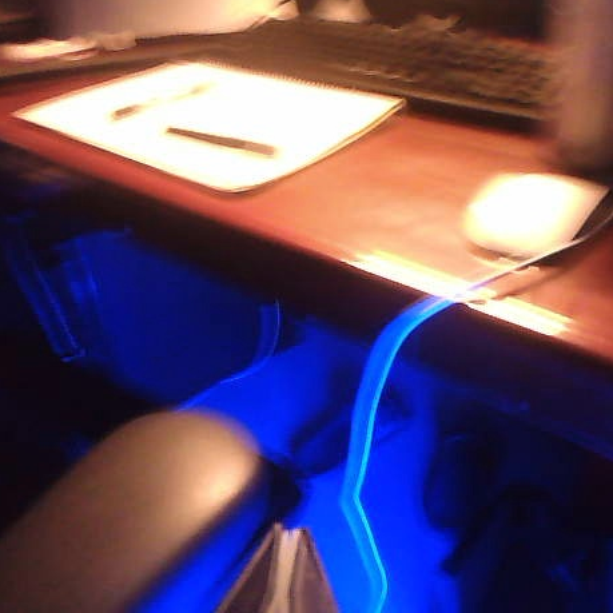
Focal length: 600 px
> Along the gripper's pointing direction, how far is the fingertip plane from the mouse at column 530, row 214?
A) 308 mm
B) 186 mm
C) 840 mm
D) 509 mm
A
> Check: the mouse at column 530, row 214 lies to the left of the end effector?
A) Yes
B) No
B
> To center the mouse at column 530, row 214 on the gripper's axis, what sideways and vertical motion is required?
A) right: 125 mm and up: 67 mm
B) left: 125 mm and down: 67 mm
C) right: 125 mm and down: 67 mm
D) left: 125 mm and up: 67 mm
C
